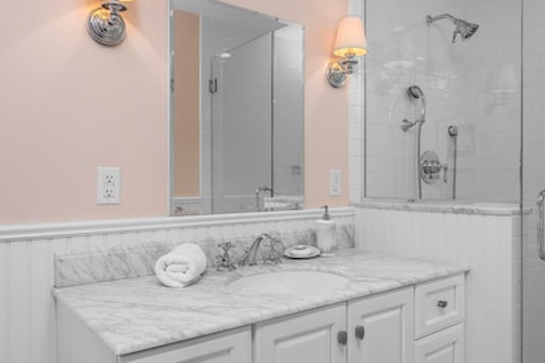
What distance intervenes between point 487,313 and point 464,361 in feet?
0.69

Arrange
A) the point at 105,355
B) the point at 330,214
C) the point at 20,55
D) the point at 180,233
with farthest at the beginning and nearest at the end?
the point at 330,214 > the point at 180,233 > the point at 20,55 > the point at 105,355

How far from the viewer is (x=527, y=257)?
166 cm

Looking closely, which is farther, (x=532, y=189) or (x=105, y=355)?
(x=532, y=189)

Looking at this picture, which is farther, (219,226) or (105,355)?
(219,226)

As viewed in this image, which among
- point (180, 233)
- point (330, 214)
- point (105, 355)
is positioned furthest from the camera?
point (330, 214)

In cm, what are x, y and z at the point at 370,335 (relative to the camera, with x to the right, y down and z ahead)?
(31, 48, 136)

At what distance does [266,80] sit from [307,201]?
582 millimetres

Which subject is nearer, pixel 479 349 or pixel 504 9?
pixel 479 349

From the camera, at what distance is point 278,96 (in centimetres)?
197

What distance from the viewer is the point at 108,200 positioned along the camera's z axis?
58.6 inches

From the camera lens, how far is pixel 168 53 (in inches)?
63.6

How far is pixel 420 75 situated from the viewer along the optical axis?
2256mm

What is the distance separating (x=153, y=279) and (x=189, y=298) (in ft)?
0.88

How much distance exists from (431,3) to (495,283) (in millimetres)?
1457

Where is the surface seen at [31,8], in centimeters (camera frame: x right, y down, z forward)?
(-74, -53, 136)

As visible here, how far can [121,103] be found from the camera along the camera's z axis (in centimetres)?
152

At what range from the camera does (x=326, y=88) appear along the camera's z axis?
214 cm

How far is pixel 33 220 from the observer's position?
1360 millimetres

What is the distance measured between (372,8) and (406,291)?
151 cm

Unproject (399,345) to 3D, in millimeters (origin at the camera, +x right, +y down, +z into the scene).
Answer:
(421, 543, 1445)

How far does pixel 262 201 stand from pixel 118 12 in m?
0.90

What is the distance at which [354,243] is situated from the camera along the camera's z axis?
7.09ft
